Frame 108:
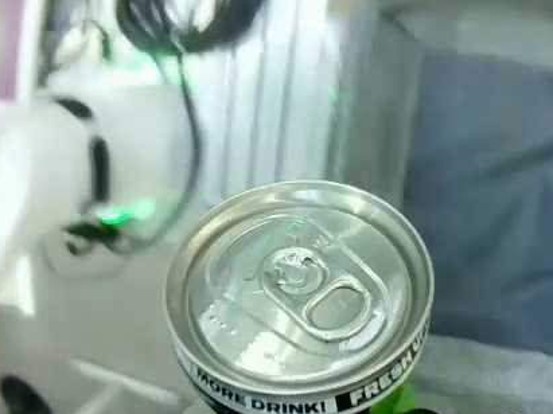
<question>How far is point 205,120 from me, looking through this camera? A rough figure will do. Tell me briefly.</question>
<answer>Somewhere near 52 cm.</answer>
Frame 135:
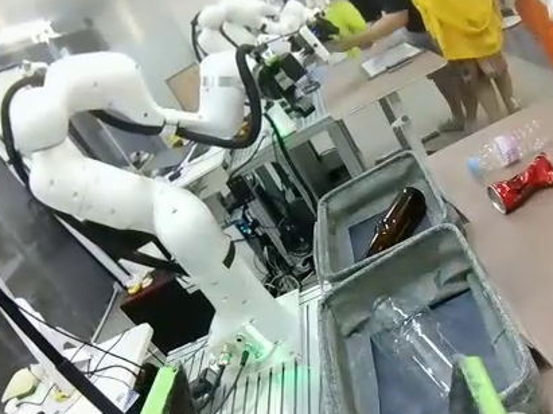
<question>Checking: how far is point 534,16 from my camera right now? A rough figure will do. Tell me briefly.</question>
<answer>202 cm, roughly.</answer>
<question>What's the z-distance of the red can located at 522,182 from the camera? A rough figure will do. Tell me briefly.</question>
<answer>Depth: 72 cm.</answer>
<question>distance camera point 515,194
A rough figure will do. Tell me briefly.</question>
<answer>That's 71 cm.</answer>
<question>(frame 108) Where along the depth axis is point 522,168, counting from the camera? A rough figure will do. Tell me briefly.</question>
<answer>The depth is 29 cm.</answer>
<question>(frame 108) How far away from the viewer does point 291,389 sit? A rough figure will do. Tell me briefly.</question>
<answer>Maybe 9 cm.</answer>
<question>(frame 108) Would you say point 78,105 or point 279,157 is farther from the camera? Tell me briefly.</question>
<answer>Probably point 279,157.</answer>
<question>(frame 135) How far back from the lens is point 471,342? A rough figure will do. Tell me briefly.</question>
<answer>About 56 cm from the camera.</answer>
